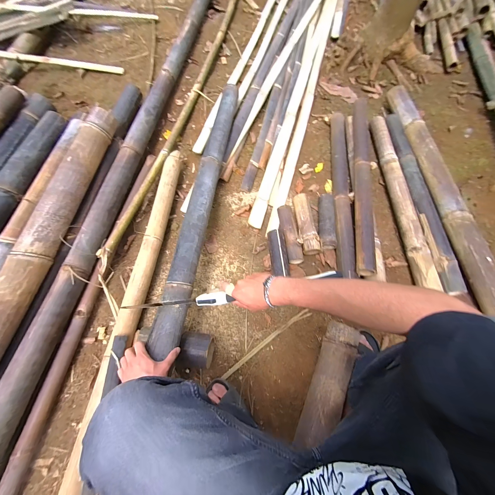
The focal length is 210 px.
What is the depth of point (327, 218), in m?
0.83
